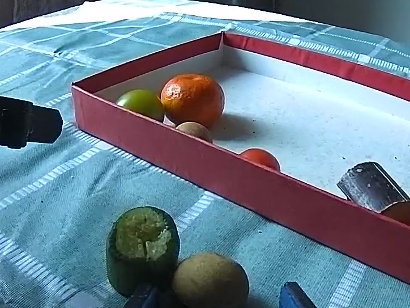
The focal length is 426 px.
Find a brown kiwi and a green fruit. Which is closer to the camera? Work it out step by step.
Brown kiwi: pixel (210, 285), depth ~ 15.5 cm
Green fruit: pixel (141, 103), depth ~ 26.6 cm
Comparison: 15.5 < 26.6
Closer to the camera: brown kiwi
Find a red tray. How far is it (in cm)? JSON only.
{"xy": [366, 217], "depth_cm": 17.8}
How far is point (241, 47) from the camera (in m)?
0.394
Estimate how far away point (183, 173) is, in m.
0.245
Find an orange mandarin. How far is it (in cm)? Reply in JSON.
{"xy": [192, 97], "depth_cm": 27.8}
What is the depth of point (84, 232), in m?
0.207
